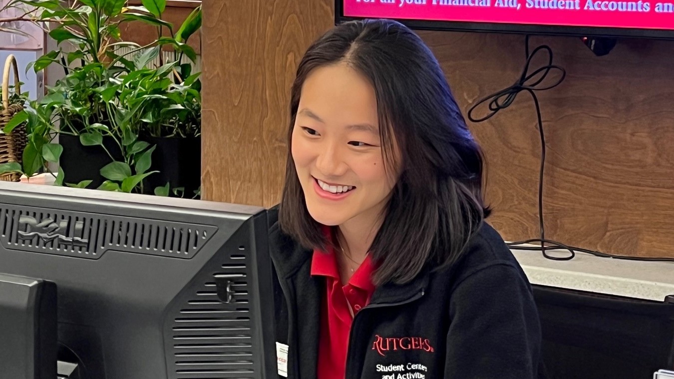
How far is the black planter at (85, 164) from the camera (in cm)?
293.6
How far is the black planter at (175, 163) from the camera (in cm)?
302.3
